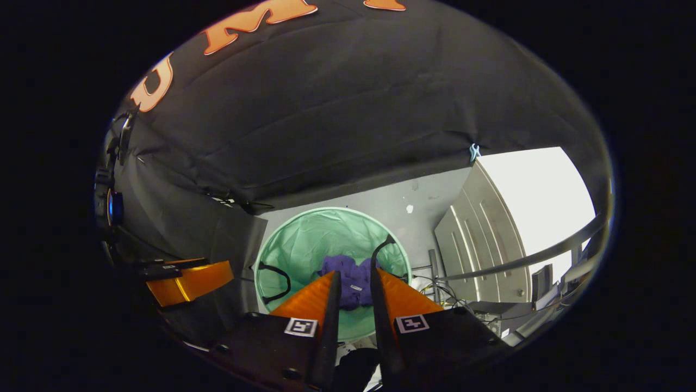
(1) Point to a grey panelled cabinet.
Solution: (478, 245)
